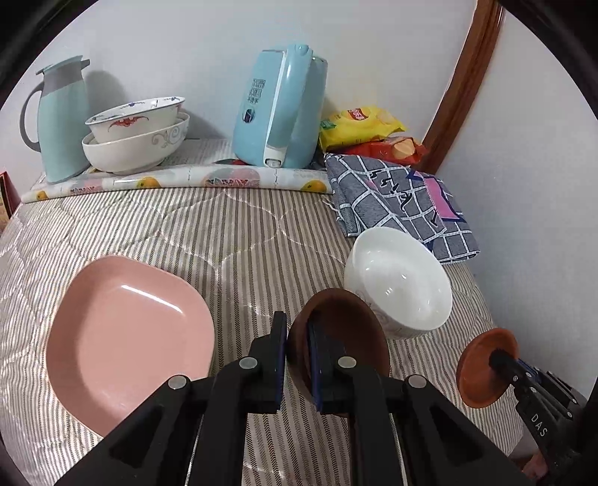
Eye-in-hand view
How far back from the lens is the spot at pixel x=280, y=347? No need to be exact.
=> 4 inches
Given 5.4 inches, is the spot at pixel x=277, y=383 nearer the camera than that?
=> yep
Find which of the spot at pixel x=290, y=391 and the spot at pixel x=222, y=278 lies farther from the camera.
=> the spot at pixel x=222, y=278
